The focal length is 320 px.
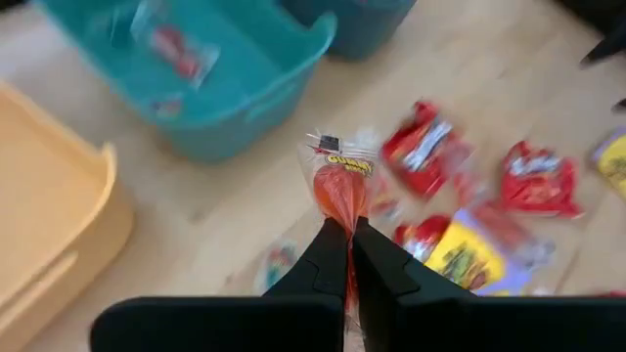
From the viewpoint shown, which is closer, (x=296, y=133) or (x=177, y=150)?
(x=177, y=150)

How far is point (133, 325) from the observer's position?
0.035 m

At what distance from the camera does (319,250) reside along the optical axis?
3.14 inches

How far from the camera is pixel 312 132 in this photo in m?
0.275

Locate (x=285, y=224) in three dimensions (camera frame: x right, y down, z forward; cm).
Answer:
(-2.3, 3.4, 23.8)

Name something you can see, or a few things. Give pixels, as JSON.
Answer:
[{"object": "small candy", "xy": [341, 186]}]

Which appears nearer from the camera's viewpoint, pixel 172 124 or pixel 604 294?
pixel 172 124

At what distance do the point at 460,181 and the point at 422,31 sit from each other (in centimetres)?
18.4

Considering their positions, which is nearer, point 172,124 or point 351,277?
point 351,277

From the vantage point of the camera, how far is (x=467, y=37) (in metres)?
0.365

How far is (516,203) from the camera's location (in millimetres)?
279

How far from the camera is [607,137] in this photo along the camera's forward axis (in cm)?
34.3

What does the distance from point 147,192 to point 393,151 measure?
7.70 inches

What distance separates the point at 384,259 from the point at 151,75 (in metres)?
0.265

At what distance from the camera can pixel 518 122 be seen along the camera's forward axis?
0.327 m

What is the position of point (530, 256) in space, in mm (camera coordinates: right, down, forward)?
(176, 63, 257)

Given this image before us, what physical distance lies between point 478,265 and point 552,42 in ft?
1.083

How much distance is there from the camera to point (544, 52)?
381mm
